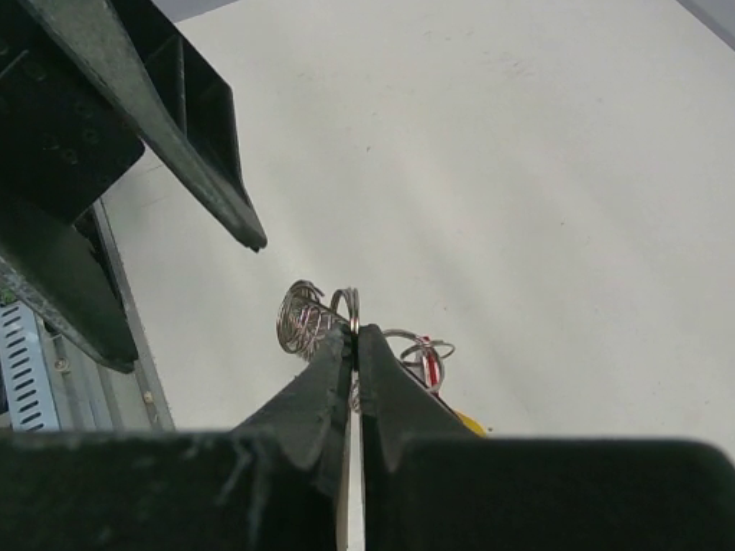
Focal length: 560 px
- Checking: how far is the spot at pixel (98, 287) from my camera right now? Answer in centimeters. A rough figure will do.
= 17
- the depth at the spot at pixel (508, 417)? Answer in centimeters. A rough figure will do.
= 46
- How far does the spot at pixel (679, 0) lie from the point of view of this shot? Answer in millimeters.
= 671
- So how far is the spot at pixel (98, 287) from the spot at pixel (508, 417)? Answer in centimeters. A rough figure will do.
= 37
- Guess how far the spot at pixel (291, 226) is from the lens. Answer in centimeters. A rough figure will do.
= 55
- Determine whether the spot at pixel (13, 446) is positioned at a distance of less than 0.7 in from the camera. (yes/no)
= No
